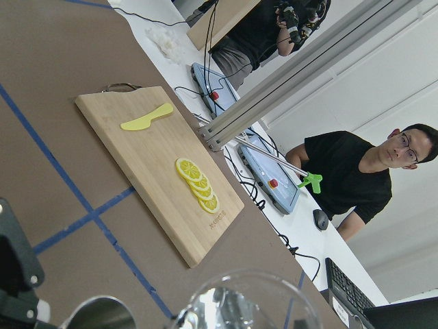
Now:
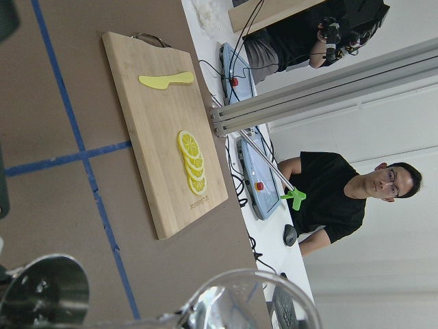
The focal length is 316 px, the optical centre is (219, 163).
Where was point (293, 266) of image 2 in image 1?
[335, 249]
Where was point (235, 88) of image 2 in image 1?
[217, 100]
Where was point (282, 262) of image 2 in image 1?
[323, 248]
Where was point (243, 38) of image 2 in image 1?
[209, 52]
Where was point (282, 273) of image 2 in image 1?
[327, 259]
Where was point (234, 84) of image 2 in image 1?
[215, 98]
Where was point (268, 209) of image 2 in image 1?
[290, 202]
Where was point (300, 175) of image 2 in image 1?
[310, 161]
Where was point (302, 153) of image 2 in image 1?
[306, 139]
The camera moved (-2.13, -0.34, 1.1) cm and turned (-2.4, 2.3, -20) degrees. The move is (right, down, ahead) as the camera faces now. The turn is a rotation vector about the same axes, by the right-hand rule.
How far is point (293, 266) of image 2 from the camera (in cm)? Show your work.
Same point in image 1: (335, 249)
Lens distortion: small
Without the rotation = (335, 249) rotated by (2.4, -2.3, 20) degrees = (287, 266)
Disparity in x = 287 - 293 = -6 px, too small to triangulate
Depth ≈ 134.4 cm
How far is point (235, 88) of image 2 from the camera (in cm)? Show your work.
Same point in image 1: (217, 100)
Lens distortion: small
Without the rotation = (217, 100) rotated by (2.4, -2.3, 20) degrees = (229, 87)
Disparity in x = 229 - 235 = -6 px, too small to triangulate
Depth ≈ 111.0 cm
